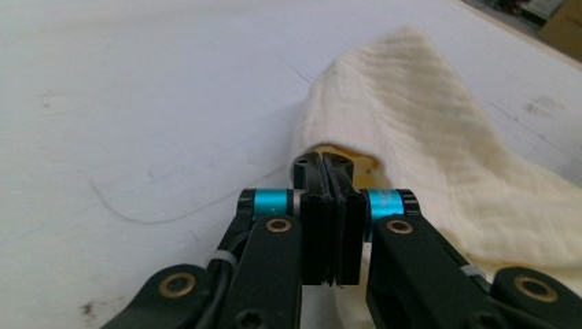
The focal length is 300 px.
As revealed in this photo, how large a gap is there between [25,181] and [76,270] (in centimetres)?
5.0

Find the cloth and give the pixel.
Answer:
[439, 144]

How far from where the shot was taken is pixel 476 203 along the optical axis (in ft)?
0.525

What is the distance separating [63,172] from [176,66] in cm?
9.7

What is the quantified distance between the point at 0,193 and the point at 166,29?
0.505ft

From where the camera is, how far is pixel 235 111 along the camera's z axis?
18.0 cm

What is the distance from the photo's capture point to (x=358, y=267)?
0.081 meters

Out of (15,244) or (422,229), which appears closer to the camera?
(422,229)

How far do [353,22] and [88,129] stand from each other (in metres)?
0.252

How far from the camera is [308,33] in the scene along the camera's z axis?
0.263 metres

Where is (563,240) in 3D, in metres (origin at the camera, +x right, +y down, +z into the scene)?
(0.132, 0.037, 0.144)

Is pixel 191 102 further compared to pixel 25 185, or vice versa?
pixel 191 102

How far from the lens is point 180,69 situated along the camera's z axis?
0.195 metres

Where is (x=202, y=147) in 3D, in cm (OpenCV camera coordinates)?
(-4.7, -0.9, 15.7)

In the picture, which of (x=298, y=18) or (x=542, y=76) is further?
(x=542, y=76)

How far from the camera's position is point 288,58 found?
0.230m

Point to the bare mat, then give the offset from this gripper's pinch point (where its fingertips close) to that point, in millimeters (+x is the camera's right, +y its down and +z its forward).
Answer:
(137, 103), offset (-96, -42, 54)

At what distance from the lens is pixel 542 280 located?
0.056 m

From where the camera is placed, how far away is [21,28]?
18.9 cm
